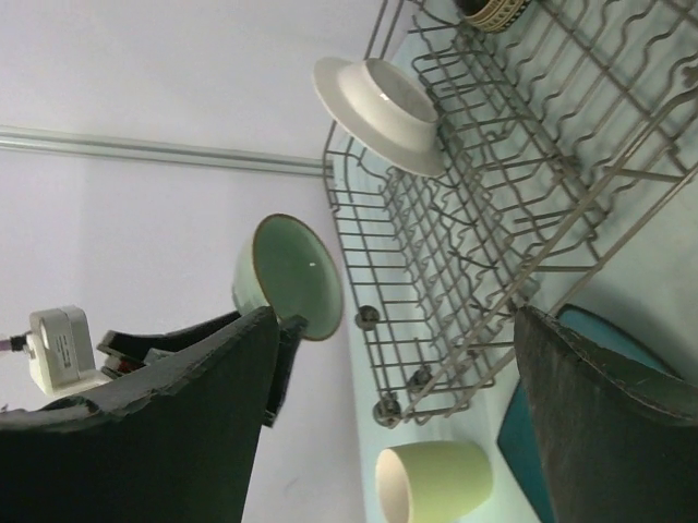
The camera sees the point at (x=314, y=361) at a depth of 88.4 cm.
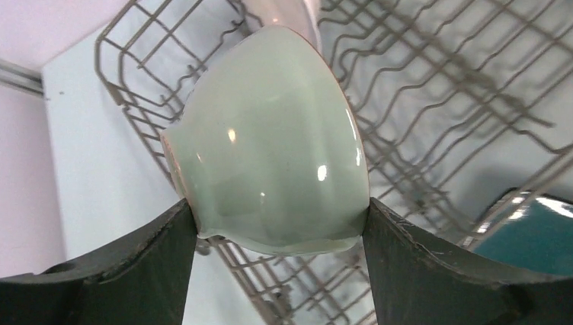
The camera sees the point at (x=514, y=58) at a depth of 31.4 cm.
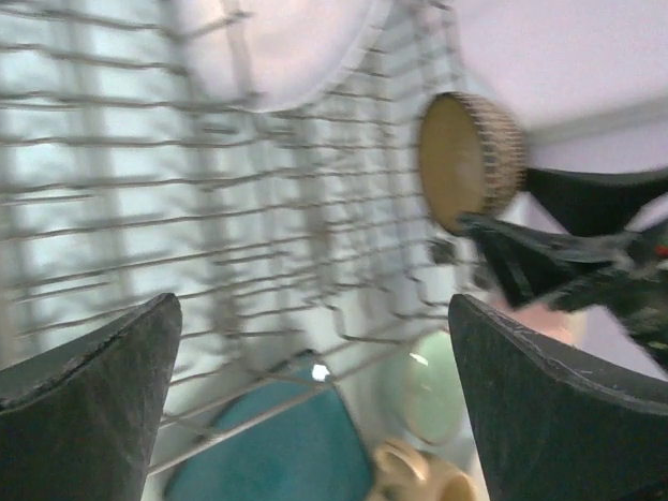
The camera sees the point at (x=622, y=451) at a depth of 6.6 cm.
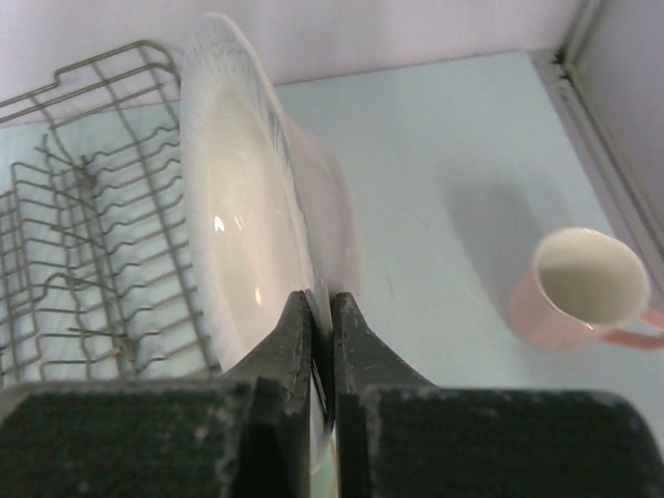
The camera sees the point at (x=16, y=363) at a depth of 45.0 cm.
